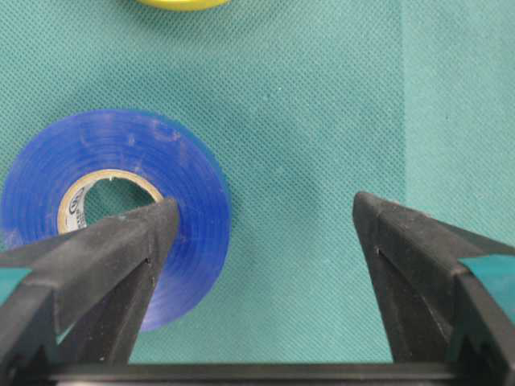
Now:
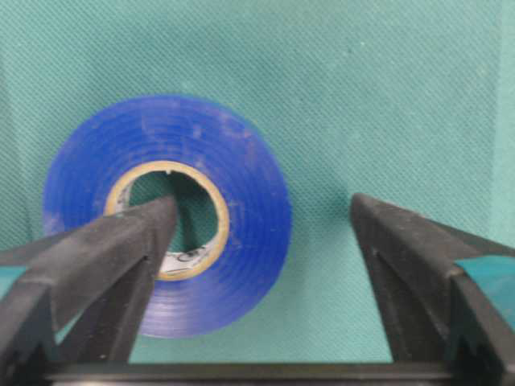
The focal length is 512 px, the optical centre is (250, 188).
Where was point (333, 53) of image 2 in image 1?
[254, 98]
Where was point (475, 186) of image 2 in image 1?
hidden
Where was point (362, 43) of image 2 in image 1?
[279, 89]
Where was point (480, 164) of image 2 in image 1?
[393, 192]
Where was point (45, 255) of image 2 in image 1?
on the gripper
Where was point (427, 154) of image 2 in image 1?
[345, 185]
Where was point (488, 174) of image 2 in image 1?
[401, 201]
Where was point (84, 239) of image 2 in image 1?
on the gripper
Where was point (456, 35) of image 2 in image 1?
[363, 78]
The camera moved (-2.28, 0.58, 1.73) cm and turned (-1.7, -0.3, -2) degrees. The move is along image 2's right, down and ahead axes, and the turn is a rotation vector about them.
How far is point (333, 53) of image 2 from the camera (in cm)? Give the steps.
Match in image 1: (254, 98)
Lens distortion: small
Without the rotation = (254, 98) rotated by (1.7, 0.3, 2) degrees = (260, 82)
Parallax in x = 260 - 333 = -73 px
Pixels from centre = 260 - 250 = 10 px
Depth = (focal length · move right - pixels from centre · move ahead) / parallax = (512 · (-2.28) - 10 · 1.73) / (-73) = (-1167.36 - 17.3) / (-73) = -1184.66 / (-73) = 16.2 cm
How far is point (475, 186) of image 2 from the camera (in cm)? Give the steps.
Match in image 1: hidden, so can't triangulate
Estimated depth ≈ 16.9 cm
